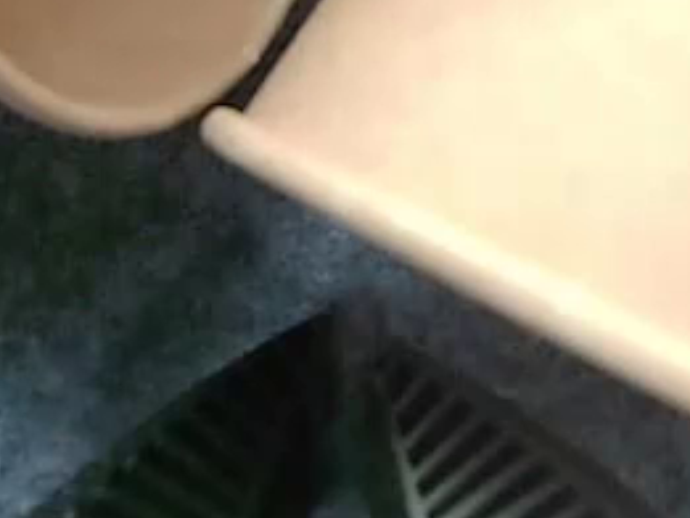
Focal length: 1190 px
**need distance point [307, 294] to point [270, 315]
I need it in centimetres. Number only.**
0.5

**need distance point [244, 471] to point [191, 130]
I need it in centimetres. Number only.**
4.9

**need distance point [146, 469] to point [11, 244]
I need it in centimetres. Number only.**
4.7

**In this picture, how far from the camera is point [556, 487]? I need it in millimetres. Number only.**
100

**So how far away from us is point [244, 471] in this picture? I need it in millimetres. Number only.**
108

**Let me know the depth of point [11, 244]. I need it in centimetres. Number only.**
14.4

